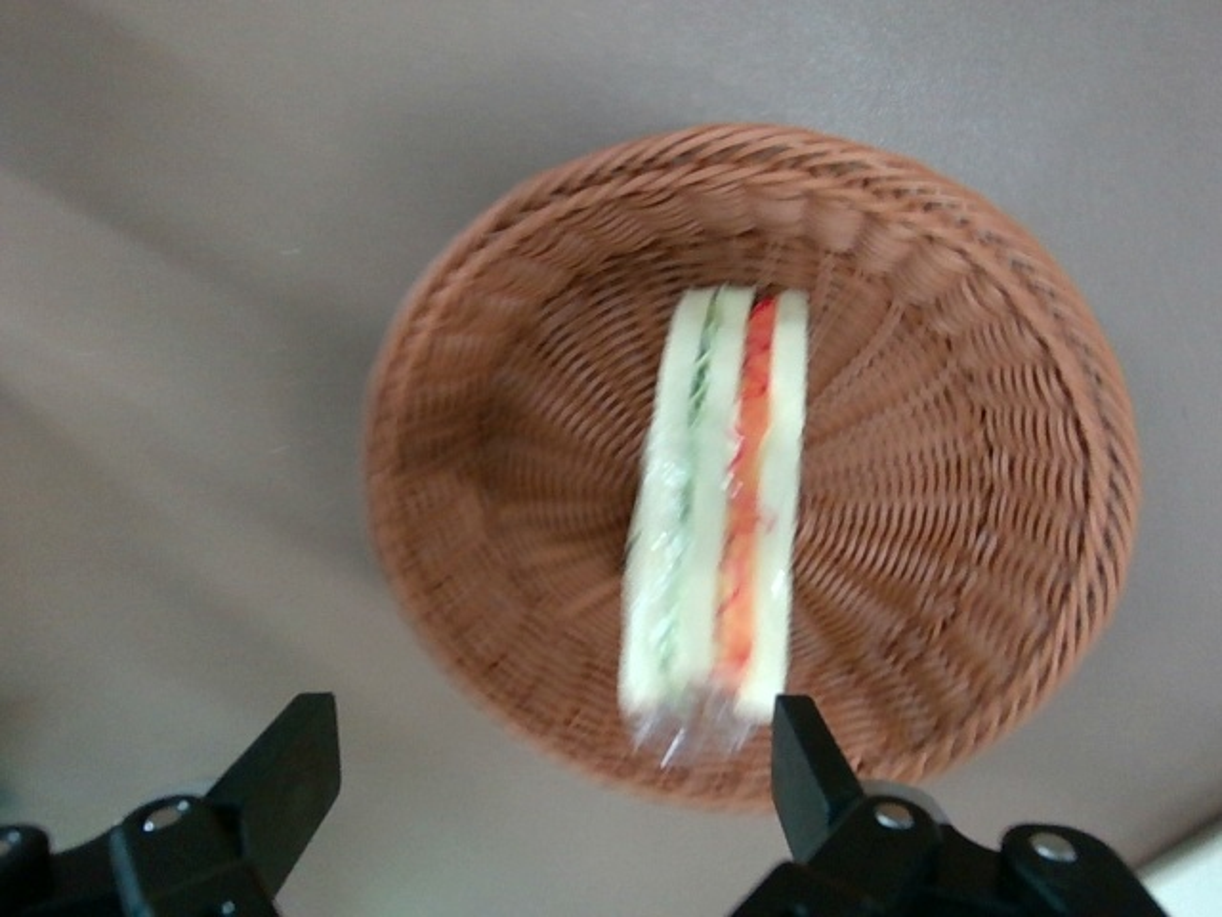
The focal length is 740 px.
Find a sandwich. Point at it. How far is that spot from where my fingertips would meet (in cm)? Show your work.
Where the fingertips would meet: at (561, 706), depth ≈ 16.3 cm
Sandwich: at (716, 526), depth ≈ 24.0 cm
Forward = object depth - fingertip depth = 24.0 - 16.3 = 7.7 cm
Right of the fingertips ≈ 4.5 cm
Down from the fingertips ≈ -3.4 cm
Distance = √(forward² + right² + down²) = √(7.7² + 4.5² + (-3.4)²) = 9.5 cm
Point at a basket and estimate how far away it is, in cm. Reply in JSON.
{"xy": [478, 438], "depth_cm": 33.4}
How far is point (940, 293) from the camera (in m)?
0.263
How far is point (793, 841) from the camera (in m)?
0.131
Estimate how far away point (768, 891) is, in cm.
8.3
